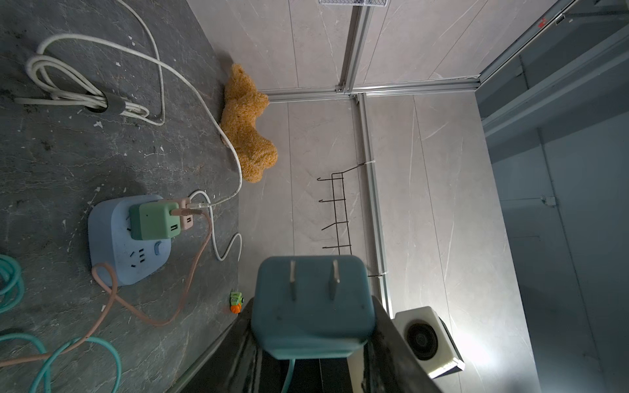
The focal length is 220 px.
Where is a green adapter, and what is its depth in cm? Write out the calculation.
Position in the image: (154, 224)
Endpoints: (153, 202), (156, 239)
Span in the image = sqrt((156 - 153)^2 + (239 - 202)^2) = 37 px
Actual span: about 4.2 cm
Distance = focal length * actual span / span in the image = 220 * 4.2 / 37 = 25.0 cm
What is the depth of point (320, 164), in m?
0.83
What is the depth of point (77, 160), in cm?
23.4
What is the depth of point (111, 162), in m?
0.28
